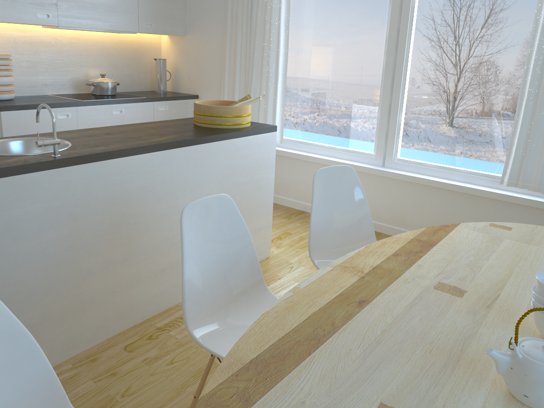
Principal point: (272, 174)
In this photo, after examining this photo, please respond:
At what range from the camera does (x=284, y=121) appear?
14.7 ft

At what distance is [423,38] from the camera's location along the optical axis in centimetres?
358

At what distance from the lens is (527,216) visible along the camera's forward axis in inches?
129

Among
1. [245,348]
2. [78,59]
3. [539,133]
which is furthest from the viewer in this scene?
[78,59]

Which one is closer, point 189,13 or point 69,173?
point 69,173

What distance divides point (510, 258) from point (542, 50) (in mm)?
1872

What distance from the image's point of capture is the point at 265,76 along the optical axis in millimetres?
4303

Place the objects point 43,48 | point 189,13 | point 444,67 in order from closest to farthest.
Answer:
point 444,67
point 43,48
point 189,13

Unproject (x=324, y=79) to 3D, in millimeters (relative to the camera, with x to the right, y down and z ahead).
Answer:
(462, -838, 4153)

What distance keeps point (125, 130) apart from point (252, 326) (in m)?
1.78

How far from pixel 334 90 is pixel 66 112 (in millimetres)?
2259

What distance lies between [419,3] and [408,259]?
8.30 feet

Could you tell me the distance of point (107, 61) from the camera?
15.5ft

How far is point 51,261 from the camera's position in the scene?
6.64ft

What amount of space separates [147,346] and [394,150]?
2463mm

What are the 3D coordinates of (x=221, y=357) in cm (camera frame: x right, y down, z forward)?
(-16, 59, 151)

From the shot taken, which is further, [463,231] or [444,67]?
[444,67]

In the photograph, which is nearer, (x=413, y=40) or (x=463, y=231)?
(x=463, y=231)

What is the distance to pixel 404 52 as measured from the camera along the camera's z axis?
3.65 m

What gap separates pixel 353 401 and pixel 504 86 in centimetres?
295

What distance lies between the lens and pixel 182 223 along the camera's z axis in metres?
1.61

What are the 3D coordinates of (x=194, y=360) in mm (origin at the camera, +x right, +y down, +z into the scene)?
(-364, 879, 2214)

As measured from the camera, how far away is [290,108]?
4427 millimetres
